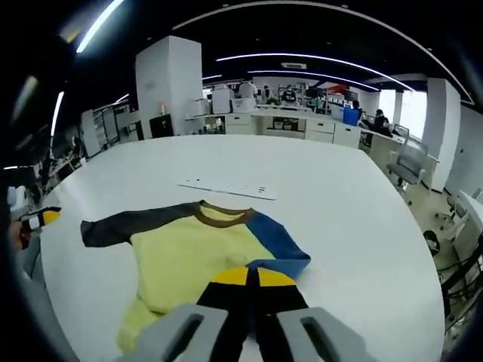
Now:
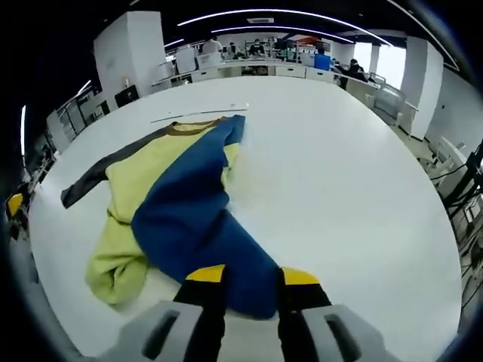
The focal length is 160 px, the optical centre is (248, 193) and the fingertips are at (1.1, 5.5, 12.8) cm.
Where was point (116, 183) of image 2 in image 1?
[143, 262]
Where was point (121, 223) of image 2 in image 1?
[153, 312]
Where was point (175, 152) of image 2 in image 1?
[202, 247]
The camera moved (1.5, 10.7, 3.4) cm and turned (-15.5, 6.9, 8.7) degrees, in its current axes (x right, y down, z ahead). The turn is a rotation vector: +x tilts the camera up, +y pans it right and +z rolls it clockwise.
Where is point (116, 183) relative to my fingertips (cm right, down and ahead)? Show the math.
Same point in image 1: (143, 262)
Lens distortion: too large to triangulate
Estimated depth: about 16.9 cm
Right of the camera: about -18.8 cm
Down from the camera: about -1.5 cm
From the fingertips = (right, down, depth) - fingertips = (-18.8, -1.5, 16.9) - (1.1, 5.5, 12.8) = (-19.9, -7.0, 4.1) cm
Is that point where the fingertips would close? no
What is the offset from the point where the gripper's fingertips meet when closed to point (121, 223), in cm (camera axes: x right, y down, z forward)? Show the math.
Same point in image 1: (153, 312)
Lens distortion: too large to triangulate
Estimated depth: about 13.3 cm
Right of the camera: about -14.0 cm
Down from the camera: about 3.3 cm
From the fingertips = (right, down, depth) - fingertips = (-14.0, 3.3, 13.3) - (1.1, 5.5, 12.8) = (-15.1, -2.2, 0.5) cm
Is that point where the fingertips would close? no
